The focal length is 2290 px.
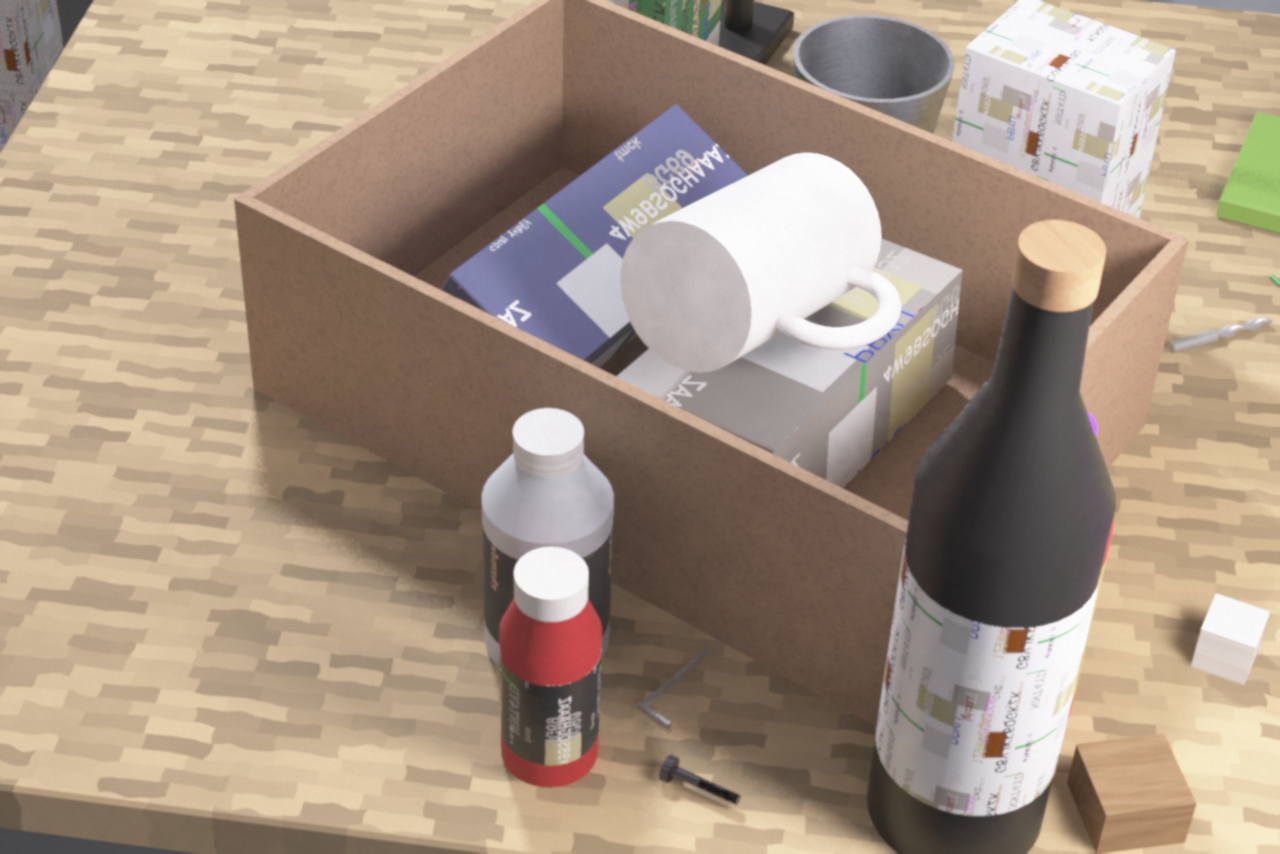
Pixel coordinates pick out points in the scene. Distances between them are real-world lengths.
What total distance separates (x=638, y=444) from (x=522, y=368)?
0.07 meters

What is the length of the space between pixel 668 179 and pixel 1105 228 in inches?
8.95

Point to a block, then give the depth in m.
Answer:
[1230, 639], 1.033 m

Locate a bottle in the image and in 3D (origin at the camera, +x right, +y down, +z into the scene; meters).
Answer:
[550, 671], at (-0.037, 0.100, 0.939)

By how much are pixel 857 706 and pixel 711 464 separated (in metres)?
0.13

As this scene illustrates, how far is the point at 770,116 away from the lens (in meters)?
1.21

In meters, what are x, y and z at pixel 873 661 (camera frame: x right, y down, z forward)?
(0.102, 0.102, 0.998)

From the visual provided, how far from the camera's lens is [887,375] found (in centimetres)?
111.9

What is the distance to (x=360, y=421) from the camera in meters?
1.14

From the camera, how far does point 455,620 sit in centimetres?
106.0

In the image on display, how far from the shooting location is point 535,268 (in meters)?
1.13

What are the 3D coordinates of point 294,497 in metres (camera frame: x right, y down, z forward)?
(-0.169, 0.035, 1.119)

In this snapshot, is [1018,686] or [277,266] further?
[277,266]

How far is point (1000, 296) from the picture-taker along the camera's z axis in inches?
46.60

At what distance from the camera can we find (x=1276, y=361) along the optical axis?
1223mm

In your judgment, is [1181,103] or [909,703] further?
[1181,103]

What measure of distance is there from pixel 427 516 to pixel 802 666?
0.20 m

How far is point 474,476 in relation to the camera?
1.10 m

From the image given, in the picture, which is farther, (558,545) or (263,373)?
(263,373)
